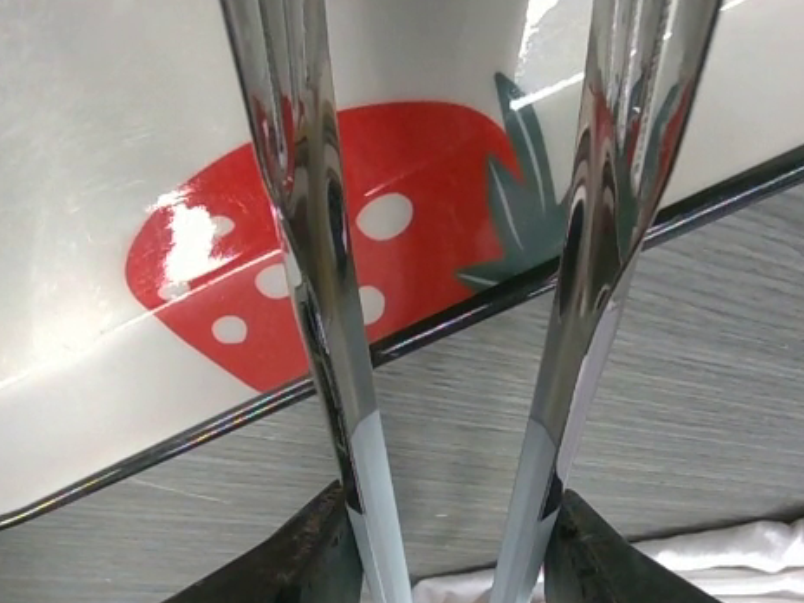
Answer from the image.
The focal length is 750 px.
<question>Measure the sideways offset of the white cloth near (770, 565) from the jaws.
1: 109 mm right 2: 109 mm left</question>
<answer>1</answer>
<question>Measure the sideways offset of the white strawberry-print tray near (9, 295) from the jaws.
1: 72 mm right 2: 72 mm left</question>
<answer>2</answer>
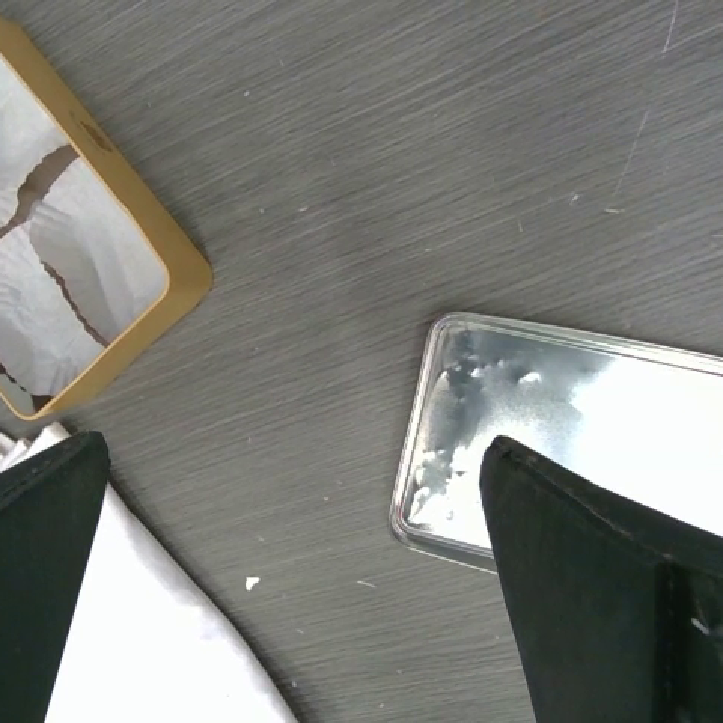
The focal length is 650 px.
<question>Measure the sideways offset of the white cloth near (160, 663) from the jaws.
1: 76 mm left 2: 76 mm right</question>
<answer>1</answer>
